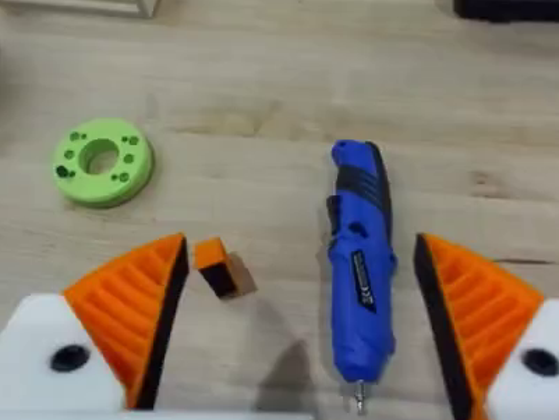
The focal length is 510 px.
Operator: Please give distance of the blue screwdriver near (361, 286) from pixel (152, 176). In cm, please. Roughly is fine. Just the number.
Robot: 23
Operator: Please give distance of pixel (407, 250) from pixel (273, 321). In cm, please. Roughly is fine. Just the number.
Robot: 13
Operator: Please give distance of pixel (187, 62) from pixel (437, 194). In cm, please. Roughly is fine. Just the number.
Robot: 29
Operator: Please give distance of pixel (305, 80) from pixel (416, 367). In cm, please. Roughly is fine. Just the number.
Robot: 30
